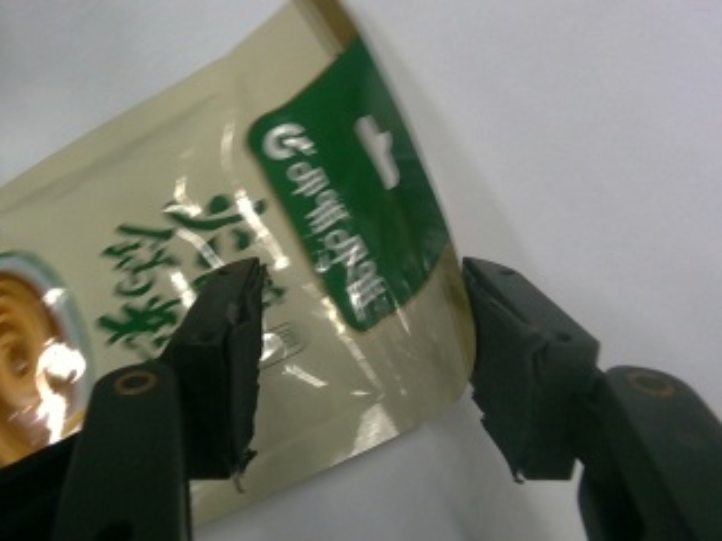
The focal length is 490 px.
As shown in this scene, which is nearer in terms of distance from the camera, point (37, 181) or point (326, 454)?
point (326, 454)

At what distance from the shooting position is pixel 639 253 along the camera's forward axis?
0.14 metres

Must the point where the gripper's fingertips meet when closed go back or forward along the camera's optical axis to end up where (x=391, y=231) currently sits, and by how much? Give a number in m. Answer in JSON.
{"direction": "forward", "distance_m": 0.022}

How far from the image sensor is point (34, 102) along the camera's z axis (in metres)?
0.17

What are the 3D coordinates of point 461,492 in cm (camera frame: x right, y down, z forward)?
(2.5, 5.6, 12.6)

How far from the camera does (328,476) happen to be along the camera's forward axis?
0.13m

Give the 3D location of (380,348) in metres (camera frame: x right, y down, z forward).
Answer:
(0.005, 0.020, 0.128)

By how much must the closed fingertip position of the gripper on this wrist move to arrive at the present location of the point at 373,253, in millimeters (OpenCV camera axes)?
(4, -11, 21)

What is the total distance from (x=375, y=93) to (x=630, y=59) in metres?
0.08

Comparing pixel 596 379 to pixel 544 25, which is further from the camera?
pixel 544 25

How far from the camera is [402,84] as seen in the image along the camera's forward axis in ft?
0.51

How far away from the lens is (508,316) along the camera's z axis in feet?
0.27

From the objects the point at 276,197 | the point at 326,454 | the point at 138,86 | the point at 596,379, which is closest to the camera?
the point at 596,379

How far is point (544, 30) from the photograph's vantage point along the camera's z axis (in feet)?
0.51

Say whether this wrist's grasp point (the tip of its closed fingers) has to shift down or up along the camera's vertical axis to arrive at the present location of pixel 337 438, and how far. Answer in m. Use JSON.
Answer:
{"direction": "down", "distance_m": 0.036}

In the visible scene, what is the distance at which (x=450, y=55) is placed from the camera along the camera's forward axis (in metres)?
0.16

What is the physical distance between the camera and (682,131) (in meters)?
0.14

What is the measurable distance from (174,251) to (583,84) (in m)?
0.13

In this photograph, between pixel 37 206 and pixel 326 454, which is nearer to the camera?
pixel 326 454

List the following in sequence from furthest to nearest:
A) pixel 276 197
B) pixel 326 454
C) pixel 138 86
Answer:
pixel 138 86 > pixel 276 197 > pixel 326 454

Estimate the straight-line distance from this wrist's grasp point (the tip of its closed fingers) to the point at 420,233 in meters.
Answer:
0.03

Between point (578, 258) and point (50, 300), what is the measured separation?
147 millimetres

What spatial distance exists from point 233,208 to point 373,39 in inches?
2.88

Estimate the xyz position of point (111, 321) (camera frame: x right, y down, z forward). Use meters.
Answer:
(-0.069, 0.014, 0.130)

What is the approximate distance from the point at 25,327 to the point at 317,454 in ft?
0.29

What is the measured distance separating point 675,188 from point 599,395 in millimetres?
98

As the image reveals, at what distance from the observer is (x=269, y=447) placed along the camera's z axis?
0.12 m
